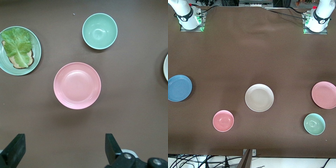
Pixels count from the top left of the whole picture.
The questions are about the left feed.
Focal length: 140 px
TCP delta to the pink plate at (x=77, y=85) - right 2.3 cm, up 2.4 cm, forward 42.1 cm
